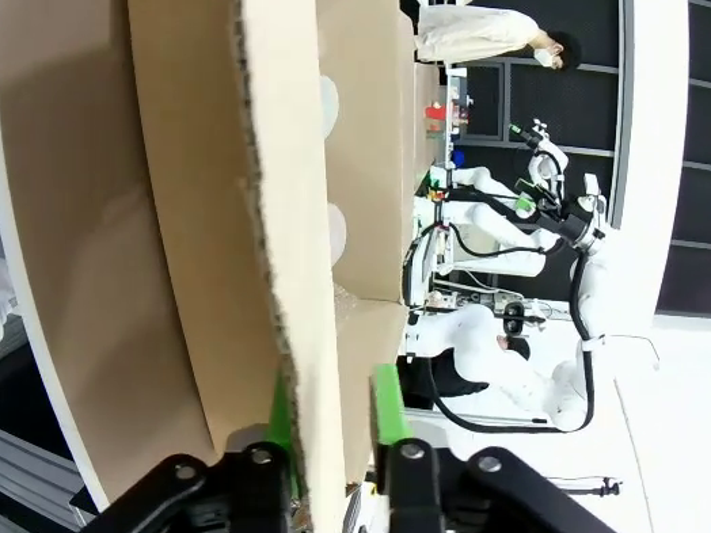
closer to camera: the surface at (x=158, y=305) or the surface at (x=588, y=327)?
The surface at (x=158, y=305)
Work out how far the surface at (x=642, y=225) is from the camera's viewpoint.
~176.0 in
Tell me how far into the scene the surface at (x=18, y=468) sits, measured from the camera.
~18.3 in
Does the surface at (x=642, y=73) sit beyond the 80 in mark from the camera? True or false?
True
